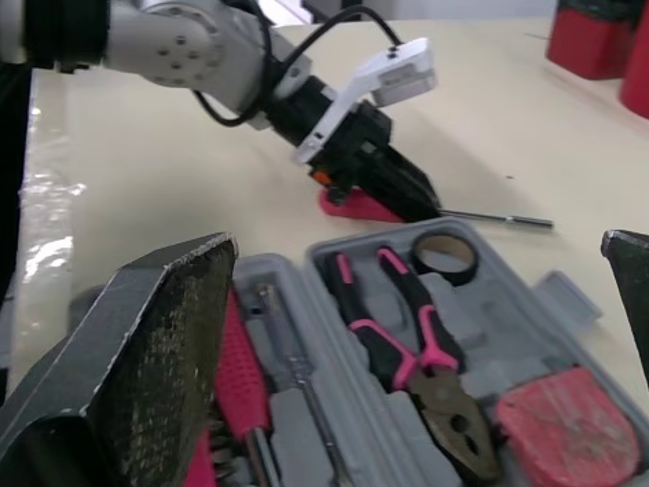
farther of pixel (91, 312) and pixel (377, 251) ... Pixel (377, 251).
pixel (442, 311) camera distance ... 303 millimetres.
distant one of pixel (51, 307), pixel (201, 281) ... Pixel (51, 307).
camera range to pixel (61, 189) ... 417 millimetres.
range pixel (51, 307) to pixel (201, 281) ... 274 millimetres.
